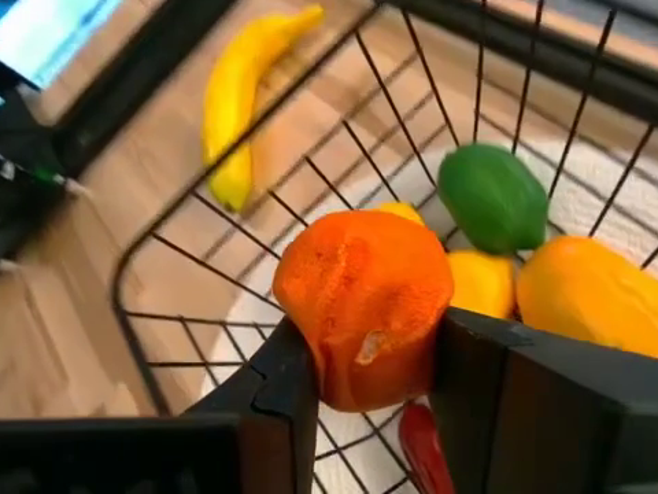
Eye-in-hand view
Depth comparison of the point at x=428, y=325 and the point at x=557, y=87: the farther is the point at x=557, y=87.
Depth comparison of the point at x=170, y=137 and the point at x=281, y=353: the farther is the point at x=170, y=137.
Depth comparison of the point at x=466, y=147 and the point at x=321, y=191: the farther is the point at x=321, y=191.
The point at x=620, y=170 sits 25.3 cm from the camera.
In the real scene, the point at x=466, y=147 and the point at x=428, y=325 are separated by 18.3 cm, point to point.
